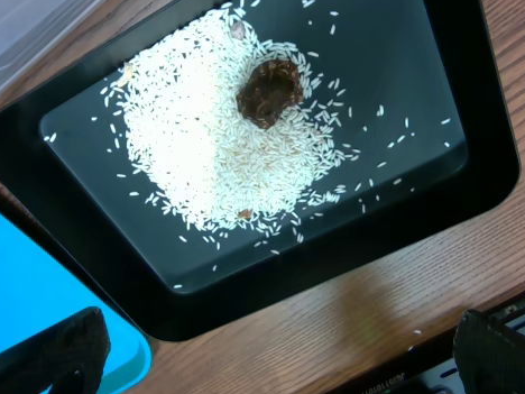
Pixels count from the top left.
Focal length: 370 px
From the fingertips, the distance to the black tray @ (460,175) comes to 21.0 cm.
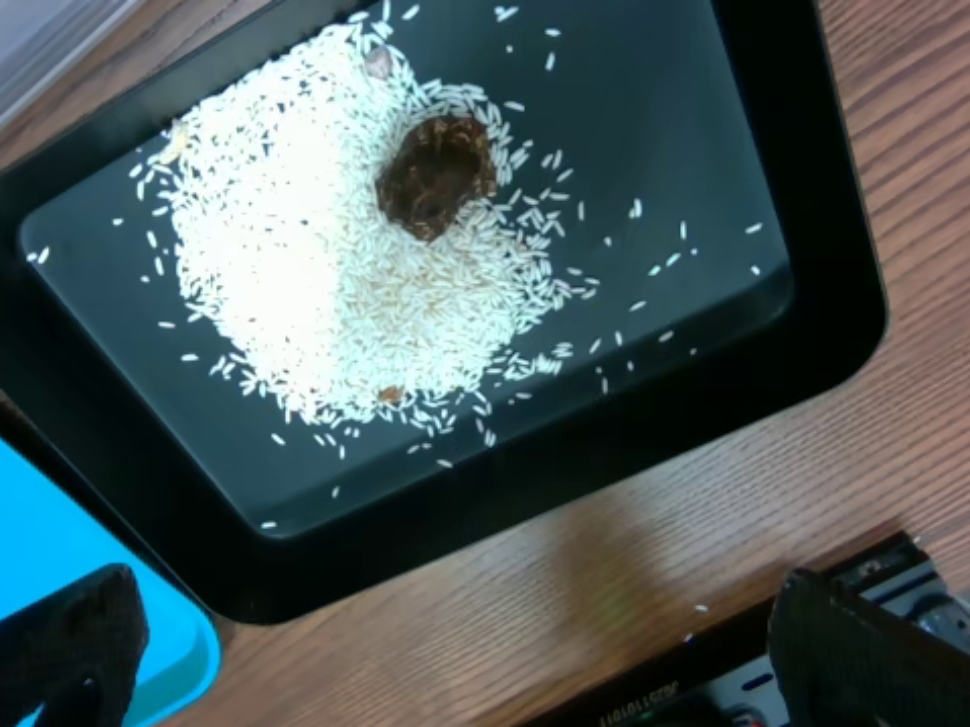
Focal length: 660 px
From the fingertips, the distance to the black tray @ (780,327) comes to 21.0 cm.
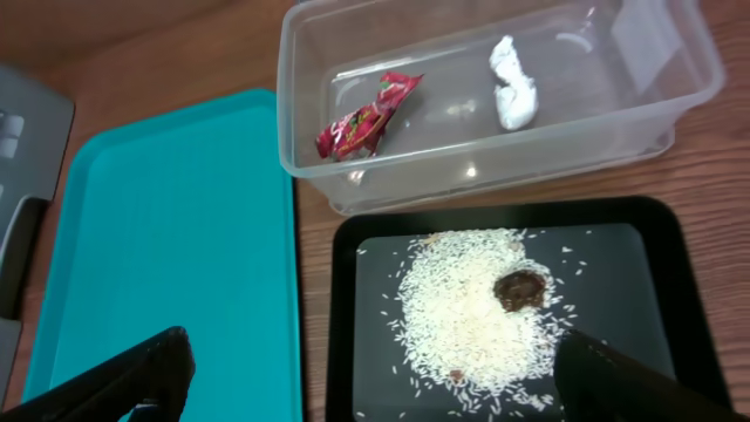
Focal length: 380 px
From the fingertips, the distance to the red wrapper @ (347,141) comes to 28.5 cm.
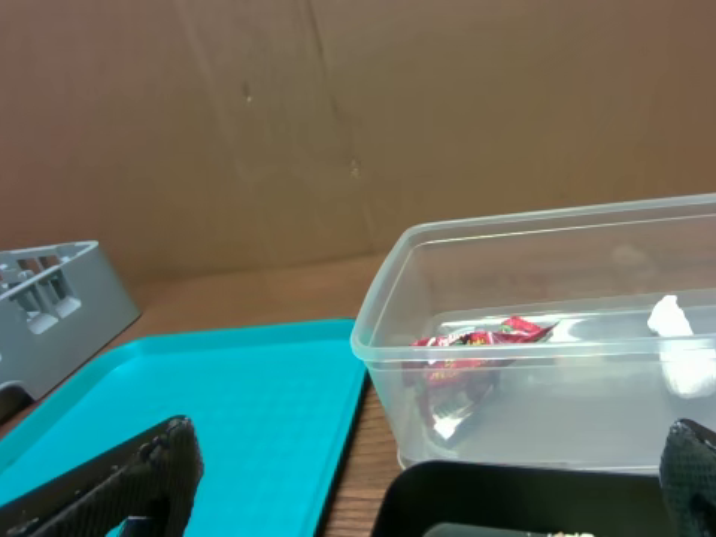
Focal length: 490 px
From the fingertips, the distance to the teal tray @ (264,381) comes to 37.3 cm.
